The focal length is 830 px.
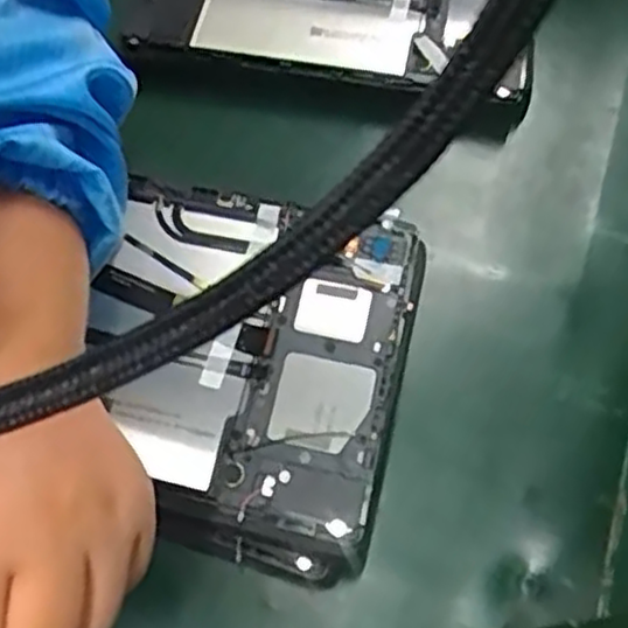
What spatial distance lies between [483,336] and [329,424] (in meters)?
0.110

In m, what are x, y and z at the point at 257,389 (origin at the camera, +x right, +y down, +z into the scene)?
(-0.025, 0.033, 0.365)

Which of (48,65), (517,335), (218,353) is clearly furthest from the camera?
(517,335)

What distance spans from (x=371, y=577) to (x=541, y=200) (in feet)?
0.708

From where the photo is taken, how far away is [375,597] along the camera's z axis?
38.8 cm

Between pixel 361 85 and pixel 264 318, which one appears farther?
pixel 361 85

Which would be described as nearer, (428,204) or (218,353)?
(218,353)

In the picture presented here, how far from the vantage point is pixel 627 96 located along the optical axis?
1.554 feet

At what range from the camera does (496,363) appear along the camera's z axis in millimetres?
423

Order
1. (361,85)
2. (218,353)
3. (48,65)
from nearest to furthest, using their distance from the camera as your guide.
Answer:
(48,65) < (218,353) < (361,85)

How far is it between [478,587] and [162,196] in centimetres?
23.3

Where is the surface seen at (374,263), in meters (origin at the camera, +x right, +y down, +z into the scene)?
(0.028, -0.024, 0.383)

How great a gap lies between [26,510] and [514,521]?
24.9cm

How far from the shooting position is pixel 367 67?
46.3cm

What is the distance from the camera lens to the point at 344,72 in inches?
18.20

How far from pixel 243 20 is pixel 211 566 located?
0.303 metres

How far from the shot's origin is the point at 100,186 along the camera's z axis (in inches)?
11.54

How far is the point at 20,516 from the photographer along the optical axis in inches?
8.57

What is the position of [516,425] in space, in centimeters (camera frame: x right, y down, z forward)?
(9.8, 5.4, 41.5)

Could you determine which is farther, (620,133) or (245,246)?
(620,133)

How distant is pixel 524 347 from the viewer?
0.421m

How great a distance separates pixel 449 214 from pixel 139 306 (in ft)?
0.582

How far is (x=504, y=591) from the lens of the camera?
1.245 feet
